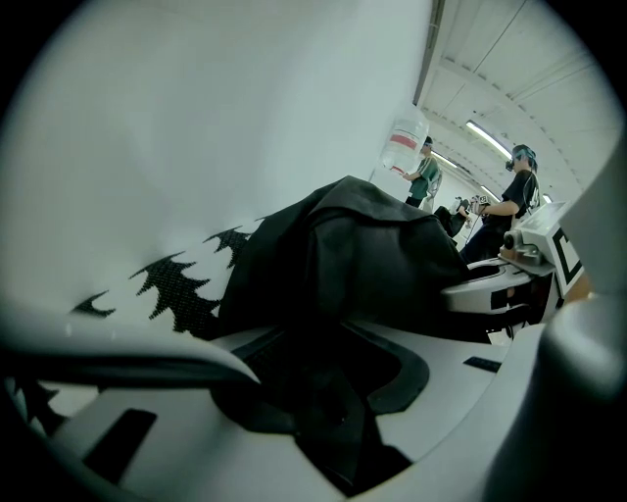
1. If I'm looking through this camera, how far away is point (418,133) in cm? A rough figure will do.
73
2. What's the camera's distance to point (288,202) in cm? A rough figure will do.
23
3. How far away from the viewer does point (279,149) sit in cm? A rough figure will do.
16
